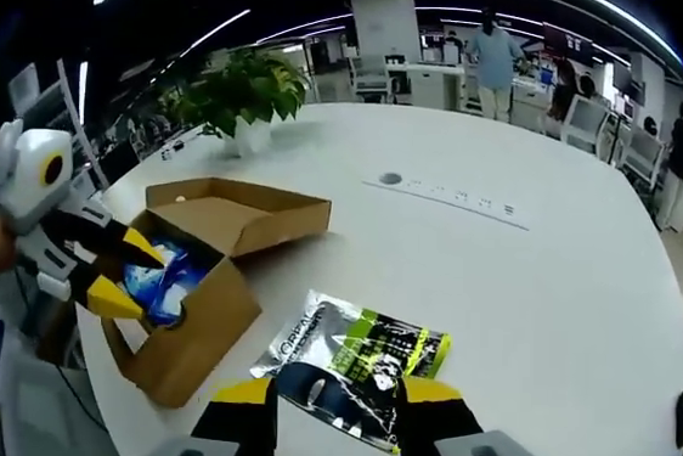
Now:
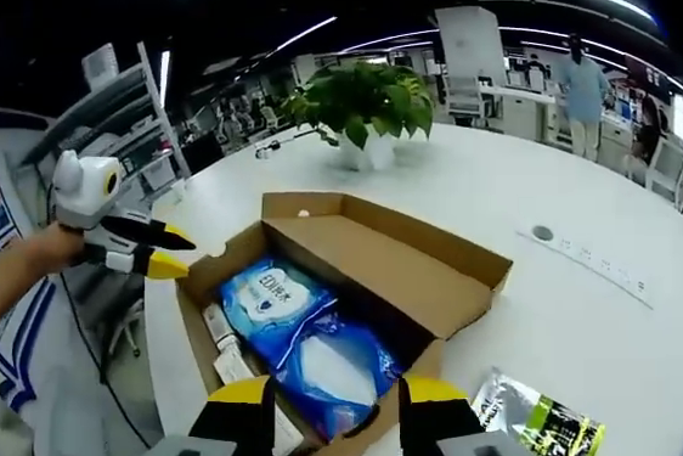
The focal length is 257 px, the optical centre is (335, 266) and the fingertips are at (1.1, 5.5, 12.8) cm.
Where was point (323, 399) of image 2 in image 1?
[169, 317]
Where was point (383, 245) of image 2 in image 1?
[234, 211]
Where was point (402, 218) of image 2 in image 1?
[252, 187]
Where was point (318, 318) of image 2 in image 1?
[178, 270]
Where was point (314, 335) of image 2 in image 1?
[174, 282]
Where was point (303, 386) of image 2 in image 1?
[157, 312]
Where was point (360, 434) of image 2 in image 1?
[180, 329]
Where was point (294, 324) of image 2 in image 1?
[163, 277]
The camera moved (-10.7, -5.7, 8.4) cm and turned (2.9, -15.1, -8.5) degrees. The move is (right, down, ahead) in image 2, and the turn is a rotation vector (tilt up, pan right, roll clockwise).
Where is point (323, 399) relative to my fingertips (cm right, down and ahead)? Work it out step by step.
Same point in image 1: (169, 317)
Lens distortion: too large to triangulate
Depth by eye ≈ 17.5 cm
Right of the camera ≈ -0.9 cm
Down from the camera ≈ 10.0 cm
Offset = (right, down, depth) − fingertips = (-0.9, 10.0, 17.5) − (1.1, 5.5, 12.8) = (-2.0, 4.5, 4.7) cm
Between the fingers? no
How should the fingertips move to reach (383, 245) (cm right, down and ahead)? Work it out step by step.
Same point in image 1: (234, 211)
Lens distortion: too large to triangulate
Depth by eye ≈ 33.1 cm
Right of the camera ≈ 6.3 cm
Down from the camera ≈ -2.8 cm
Offset = (right, down, depth) − fingertips = (6.3, -2.8, 33.1) − (1.1, 5.5, 12.8) = (5.2, -8.3, 20.3) cm
Between the fingers? no
